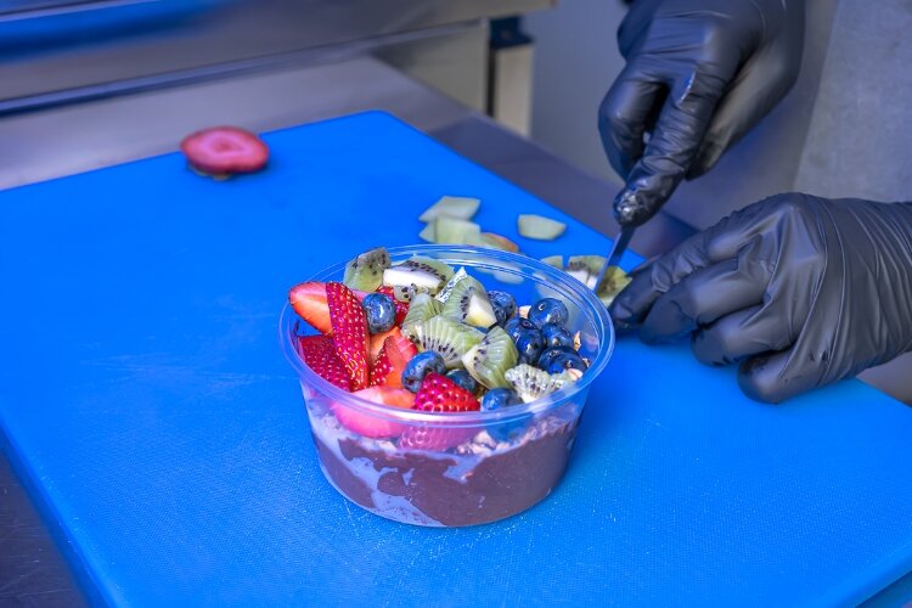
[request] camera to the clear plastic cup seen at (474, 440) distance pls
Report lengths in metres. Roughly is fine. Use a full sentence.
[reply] Seen from the camera, the clear plastic cup seen at (474, 440) lies at a depth of 0.48 metres.
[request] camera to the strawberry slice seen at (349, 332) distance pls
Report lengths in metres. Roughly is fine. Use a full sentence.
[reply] Seen from the camera, the strawberry slice seen at (349, 332) lies at a depth of 0.52 metres.
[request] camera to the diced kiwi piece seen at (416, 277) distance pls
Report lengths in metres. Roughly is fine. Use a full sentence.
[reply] Seen from the camera, the diced kiwi piece seen at (416, 277) lies at a depth of 0.55 metres.
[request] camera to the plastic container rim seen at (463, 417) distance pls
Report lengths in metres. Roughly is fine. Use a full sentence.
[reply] Seen from the camera, the plastic container rim seen at (463, 417) lies at a depth of 0.47 metres.
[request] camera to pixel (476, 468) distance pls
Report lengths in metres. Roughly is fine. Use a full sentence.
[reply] Seen from the camera, pixel (476, 468) lies at a depth of 0.49 metres.
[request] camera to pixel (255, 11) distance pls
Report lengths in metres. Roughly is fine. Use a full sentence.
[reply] Seen from the camera, pixel (255, 11) lies at a depth of 0.80 metres.
